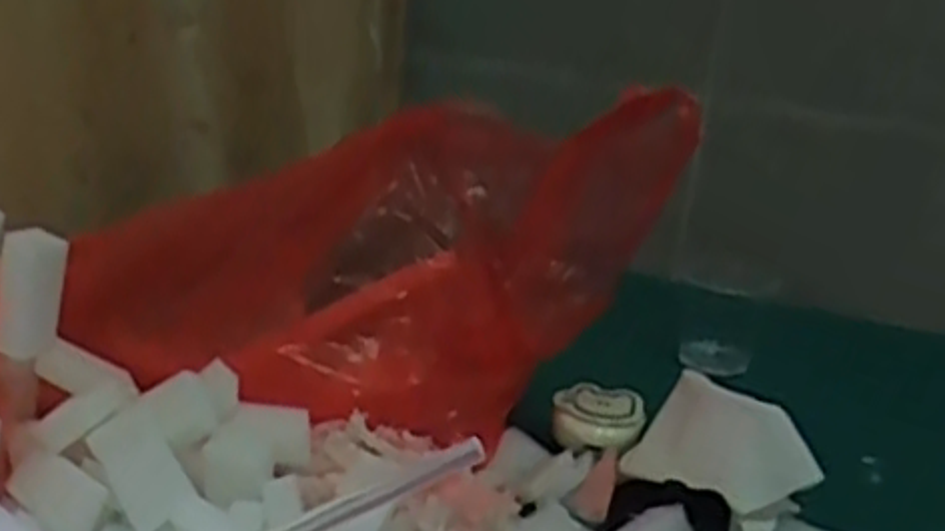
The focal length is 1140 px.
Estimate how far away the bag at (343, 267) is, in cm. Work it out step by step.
Edges: (63, 284), (647, 234)
True size ≈ 28.9 cm
Apparent size = √((647 − 63)² + (284 − 234)²) = 586 px
Distance = focal length × true size / apparent size = 1140 × 28.9 / 586 = 56.2 cm
